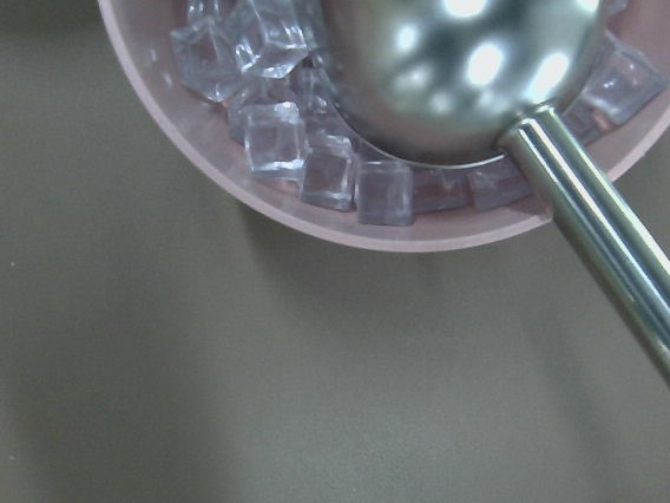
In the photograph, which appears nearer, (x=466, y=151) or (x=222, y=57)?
(x=466, y=151)

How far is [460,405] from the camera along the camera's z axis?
27.6cm

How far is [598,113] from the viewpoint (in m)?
0.20

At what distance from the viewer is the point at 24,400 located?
10.75 inches

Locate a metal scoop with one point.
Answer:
(460, 50)

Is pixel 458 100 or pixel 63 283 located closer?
pixel 458 100

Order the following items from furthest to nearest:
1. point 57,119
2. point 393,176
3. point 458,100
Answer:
point 57,119 > point 393,176 > point 458,100

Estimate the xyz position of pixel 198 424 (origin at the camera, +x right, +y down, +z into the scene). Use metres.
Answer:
(-0.069, 0.088, 0.275)

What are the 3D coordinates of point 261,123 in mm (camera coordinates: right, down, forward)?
(-27, -47, 201)

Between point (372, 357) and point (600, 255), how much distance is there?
14.3cm

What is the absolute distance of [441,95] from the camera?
169mm

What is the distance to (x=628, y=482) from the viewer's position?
280 mm

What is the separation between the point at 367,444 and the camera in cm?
27.7

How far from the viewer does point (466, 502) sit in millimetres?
279

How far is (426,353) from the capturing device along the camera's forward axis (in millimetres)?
275

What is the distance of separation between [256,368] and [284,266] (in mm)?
54

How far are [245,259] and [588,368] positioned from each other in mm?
181

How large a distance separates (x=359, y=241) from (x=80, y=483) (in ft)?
0.69
